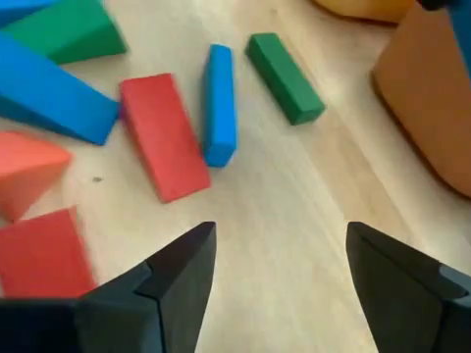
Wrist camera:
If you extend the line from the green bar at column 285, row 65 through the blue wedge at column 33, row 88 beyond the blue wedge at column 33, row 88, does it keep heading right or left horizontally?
left
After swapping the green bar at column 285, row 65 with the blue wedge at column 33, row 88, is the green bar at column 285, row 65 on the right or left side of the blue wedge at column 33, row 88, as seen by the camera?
left
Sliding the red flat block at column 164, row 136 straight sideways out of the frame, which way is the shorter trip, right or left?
left
